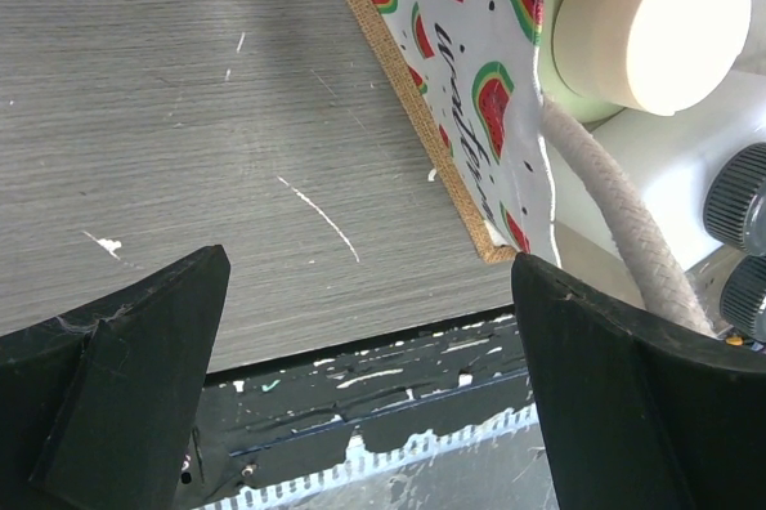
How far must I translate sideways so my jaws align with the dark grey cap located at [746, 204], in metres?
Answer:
Approximately 0.115 metres right.
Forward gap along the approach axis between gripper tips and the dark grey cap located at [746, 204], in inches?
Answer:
Roughly 0.6 inches ahead of the tips.
